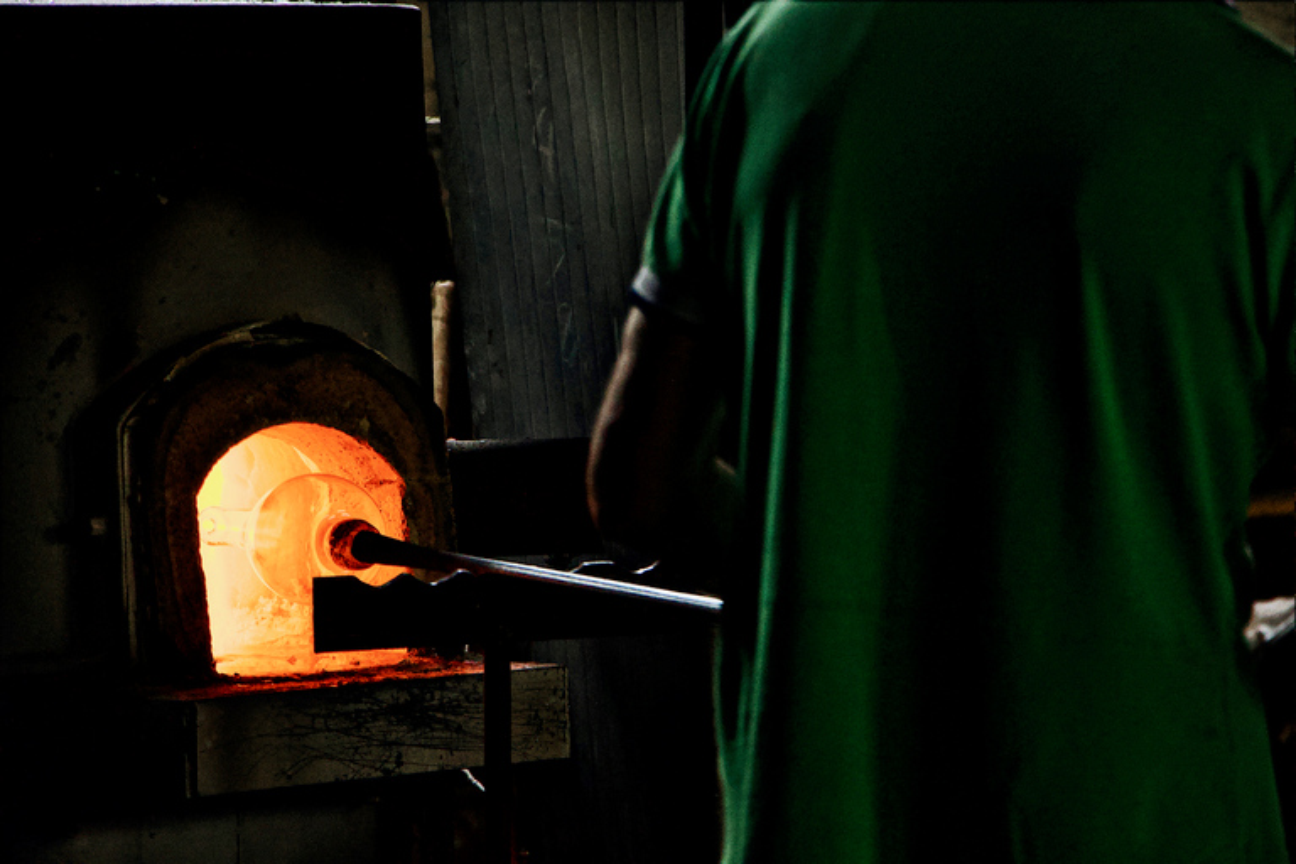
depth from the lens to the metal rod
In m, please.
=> 2.41
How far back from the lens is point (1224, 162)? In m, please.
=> 1.51
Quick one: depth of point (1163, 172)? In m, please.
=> 1.51
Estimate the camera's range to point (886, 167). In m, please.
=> 1.52
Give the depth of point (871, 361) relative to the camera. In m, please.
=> 1.53
